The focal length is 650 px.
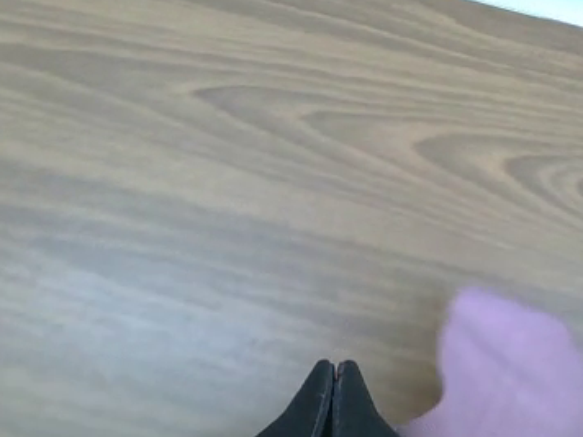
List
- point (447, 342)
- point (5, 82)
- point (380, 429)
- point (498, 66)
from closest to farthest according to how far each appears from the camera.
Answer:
point (380, 429) < point (447, 342) < point (498, 66) < point (5, 82)

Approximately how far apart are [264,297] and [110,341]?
0.204ft

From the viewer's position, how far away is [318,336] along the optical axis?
0.243m

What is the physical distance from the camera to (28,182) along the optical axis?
0.272 meters

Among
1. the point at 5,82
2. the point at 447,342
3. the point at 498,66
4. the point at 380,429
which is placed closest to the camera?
the point at 380,429

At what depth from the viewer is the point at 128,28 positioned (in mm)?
280

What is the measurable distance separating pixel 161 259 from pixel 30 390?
0.071 metres

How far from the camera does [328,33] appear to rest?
10.56 inches

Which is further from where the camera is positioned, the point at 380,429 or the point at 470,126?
the point at 470,126

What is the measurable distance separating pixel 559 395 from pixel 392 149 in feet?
0.373

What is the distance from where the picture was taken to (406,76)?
26.0cm

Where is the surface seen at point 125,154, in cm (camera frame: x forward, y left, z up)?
(26.9, 6.5, 2.5)

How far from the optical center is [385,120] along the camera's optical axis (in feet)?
0.844

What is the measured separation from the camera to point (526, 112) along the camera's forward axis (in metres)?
0.250

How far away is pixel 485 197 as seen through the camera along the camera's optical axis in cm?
24.5

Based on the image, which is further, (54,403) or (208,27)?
(208,27)

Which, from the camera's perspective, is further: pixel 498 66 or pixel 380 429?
pixel 498 66

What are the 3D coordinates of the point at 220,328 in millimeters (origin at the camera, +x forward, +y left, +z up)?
(248, 27, -42)

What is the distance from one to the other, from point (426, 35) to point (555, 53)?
5.2cm

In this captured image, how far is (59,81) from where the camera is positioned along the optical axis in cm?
27.9

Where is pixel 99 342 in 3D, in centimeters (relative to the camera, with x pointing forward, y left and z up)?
(25.4, 7.4, -4.9)

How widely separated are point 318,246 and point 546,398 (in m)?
0.104

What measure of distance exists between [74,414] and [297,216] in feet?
0.376
